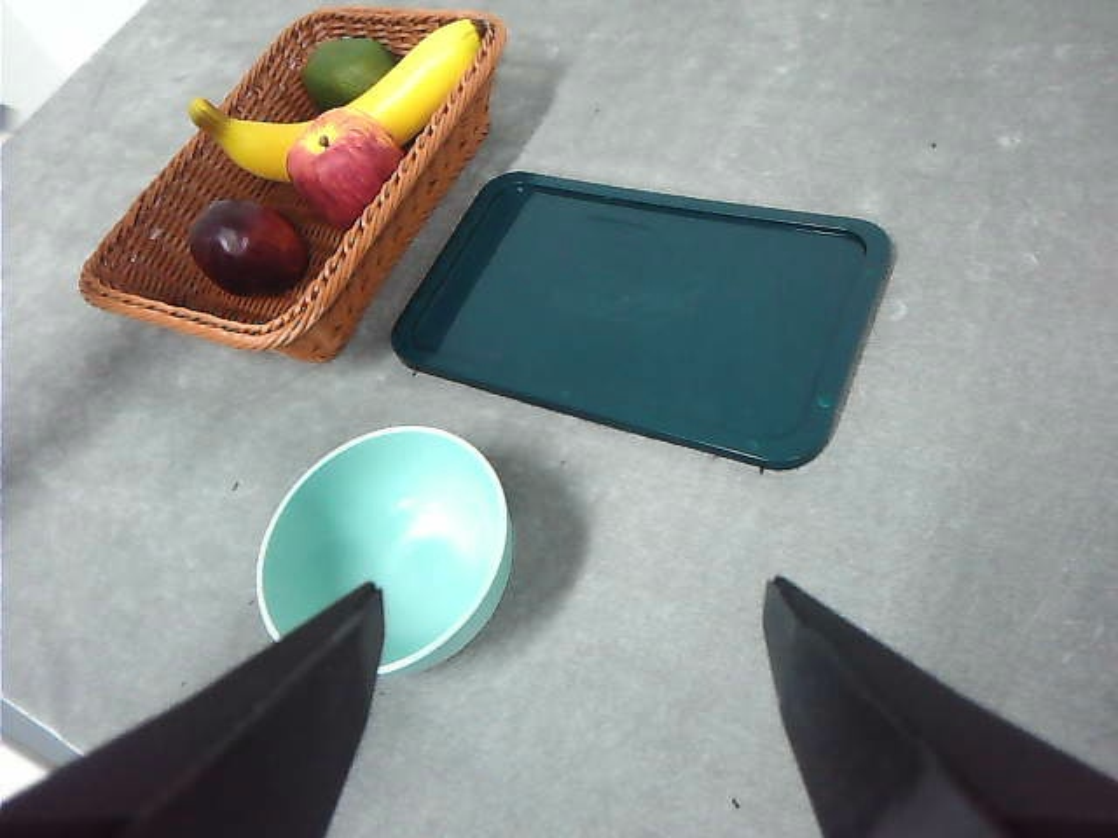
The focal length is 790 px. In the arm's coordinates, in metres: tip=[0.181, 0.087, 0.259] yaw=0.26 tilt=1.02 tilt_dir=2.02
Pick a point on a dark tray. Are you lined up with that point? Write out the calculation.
Dark tray: at (645, 316)
Where the gripper would land if it went straight down: (742, 834)
Offset right in the image ≈ -0.022 m
Offset up in the image ≈ 0.264 m
Image right, in the arm's axes = (cos(yaw), sin(yaw)) = (cos(0.26), sin(0.26)) = (0.966, 0.257)
Image up, in the arm's axes = (-sin(yaw), cos(yaw)) = (-0.257, 0.966)
Move = offset right · image right + offset up · image up = -0.022 · (0.966, 0.257) + 0.264 · (-0.257, 0.966) = (-0.089, 0.249) m
New position = tip + move = (0.181, 0.087) + (-0.089, 0.249) = (0.092, 0.336) m
Distance to move = √((-0.089)² + 0.249²) = 0.264 m
Lined up (within 0.02 m)? 0.264 ≥ 0.02, so no
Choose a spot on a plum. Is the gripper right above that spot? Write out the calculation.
Plum: at (247, 243)
Where the gripper would land if it went straight down: (742, 834)
Offset right in the image ≈ -0.255 m
Offset up in the image ≈ 0.319 m
Image right, in the arm's axes = (cos(yaw), sin(yaw)) = (cos(0.26), sin(0.26)) = (0.966, 0.257)
Image up, in the arm's axes = (-sin(yaw), cos(yaw)) = (-0.257, 0.966)
Move = offset right · image right + offset up · image up = -0.255 · (0.966, 0.257) + 0.319 · (-0.257, 0.966) = (-0.328, 0.243) m
New position = tip + move = (0.181, 0.087) + (-0.328, 0.243) = (-0.147, 0.330) m
Distance to move = √((-0.328)² + 0.243²) = 0.408 m
Lined up (within 0.02 m)? 0.408 ≥ 0.02, so no
